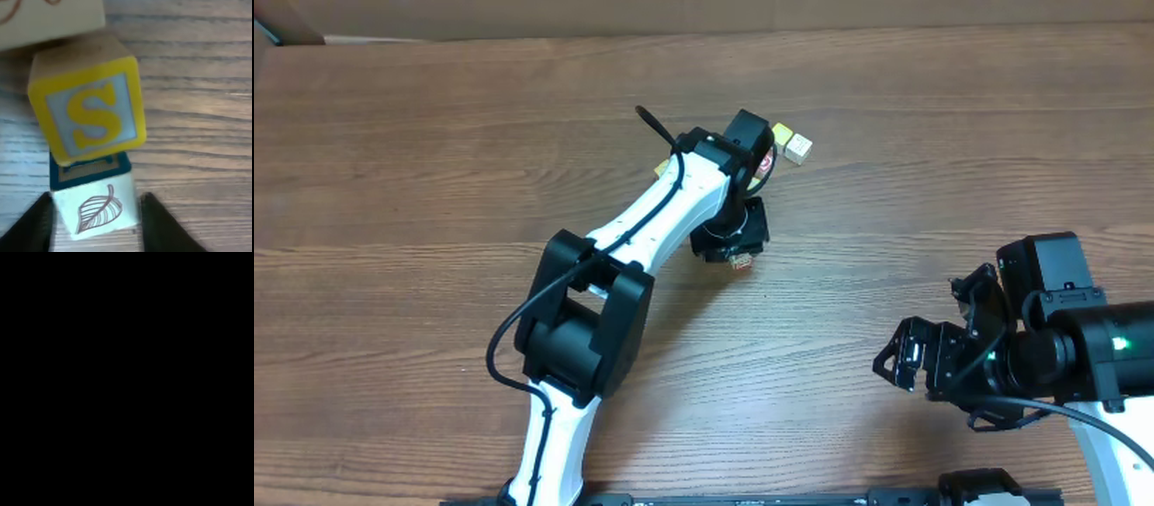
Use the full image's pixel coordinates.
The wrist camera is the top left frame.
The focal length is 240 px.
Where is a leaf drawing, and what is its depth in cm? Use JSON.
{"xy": [95, 209], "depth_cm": 8.8}
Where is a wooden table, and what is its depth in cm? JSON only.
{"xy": [241, 135], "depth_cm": 12.3}
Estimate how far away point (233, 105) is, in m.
0.112
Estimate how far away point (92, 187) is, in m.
0.084
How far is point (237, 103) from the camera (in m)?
0.112
